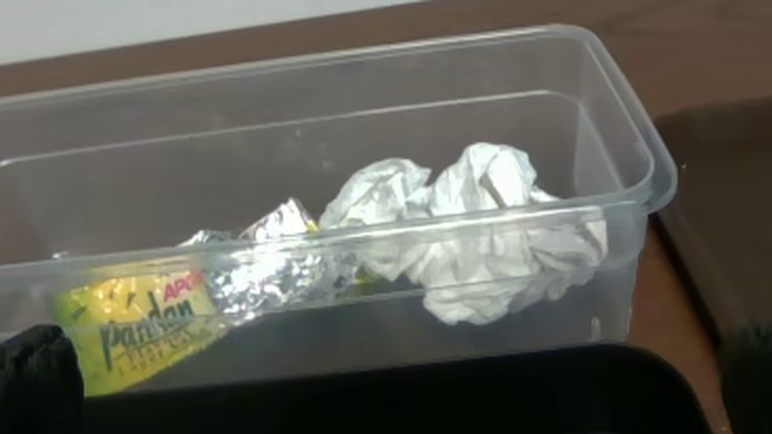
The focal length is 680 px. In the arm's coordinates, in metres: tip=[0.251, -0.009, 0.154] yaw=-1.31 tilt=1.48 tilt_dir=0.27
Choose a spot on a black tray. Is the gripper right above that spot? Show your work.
Black tray: pixel (573, 420)
Where the gripper would land: below the image
Offset right in the image ≈ 0.049 m
Offset up in the image ≈ 0.090 m
Image right, in the arm's axes = (cos(yaw), sin(yaw)) = (cos(-1.31), sin(-1.31)) = (0.258, -0.966)
Image up, in the arm's axes = (-sin(yaw), cos(yaw)) = (0.966, 0.258)
Move = offset right × image right + offset up × image up = 0.049 × (0.258, -0.966) + 0.090 × (0.966, 0.258) = (0.100, -0.024) m
Target = tip + move = (0.251, -0.009) + (0.100, -0.024) = (0.351, -0.033) m
Distance to move = √(0.100² + (-0.024)²) = 0.103 m
Lined up (within 0.02 m)? 0.103 ≥ 0.02, so no
